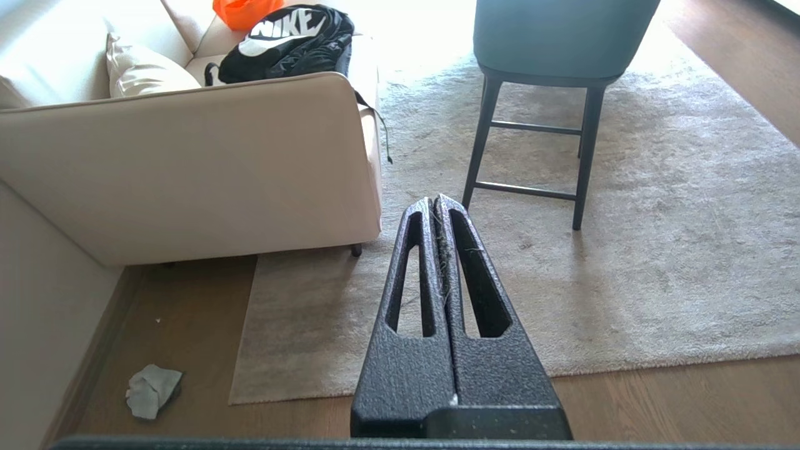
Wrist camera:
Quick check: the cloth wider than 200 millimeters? Nope.
